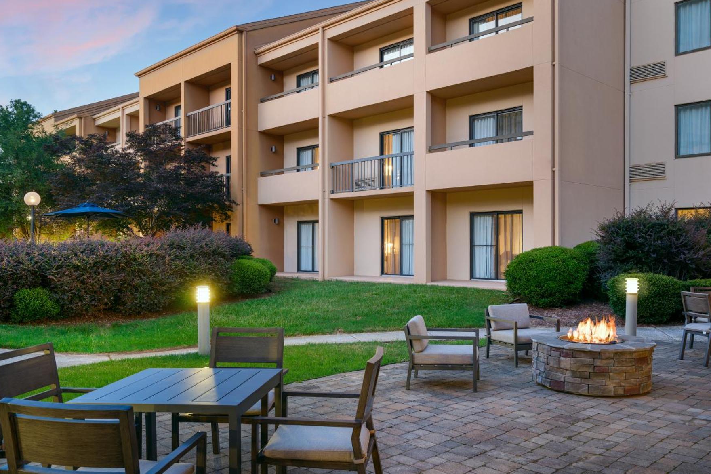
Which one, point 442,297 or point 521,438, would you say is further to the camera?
point 442,297

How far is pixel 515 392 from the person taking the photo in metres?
6.60

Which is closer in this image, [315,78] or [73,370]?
[73,370]

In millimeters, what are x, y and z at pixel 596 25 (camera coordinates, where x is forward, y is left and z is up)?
(16413, -7163, 6281)

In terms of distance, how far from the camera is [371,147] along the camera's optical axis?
836 inches

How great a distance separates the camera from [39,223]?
87.0 feet

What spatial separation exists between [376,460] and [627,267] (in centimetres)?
1080

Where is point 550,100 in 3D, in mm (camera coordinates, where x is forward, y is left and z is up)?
(15052, -5275, 3703)

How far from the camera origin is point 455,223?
19.1m

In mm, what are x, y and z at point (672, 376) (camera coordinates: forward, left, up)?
(7262, -4147, -1826)

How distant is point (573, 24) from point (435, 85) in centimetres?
432

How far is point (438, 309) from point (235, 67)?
14714mm

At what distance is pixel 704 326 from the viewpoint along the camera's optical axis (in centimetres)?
832

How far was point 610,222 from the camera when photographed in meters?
13.2

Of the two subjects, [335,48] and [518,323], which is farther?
[335,48]

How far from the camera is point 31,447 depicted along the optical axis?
2700 millimetres

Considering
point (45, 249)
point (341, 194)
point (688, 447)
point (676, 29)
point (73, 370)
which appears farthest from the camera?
point (341, 194)

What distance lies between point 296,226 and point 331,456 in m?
20.9

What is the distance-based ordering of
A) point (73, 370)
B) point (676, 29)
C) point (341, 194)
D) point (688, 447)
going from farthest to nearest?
point (341, 194)
point (676, 29)
point (73, 370)
point (688, 447)

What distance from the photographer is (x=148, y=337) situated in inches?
429

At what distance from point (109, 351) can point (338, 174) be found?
12.5 metres

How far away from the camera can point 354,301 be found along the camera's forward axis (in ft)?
48.0

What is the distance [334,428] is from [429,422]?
1.95 meters
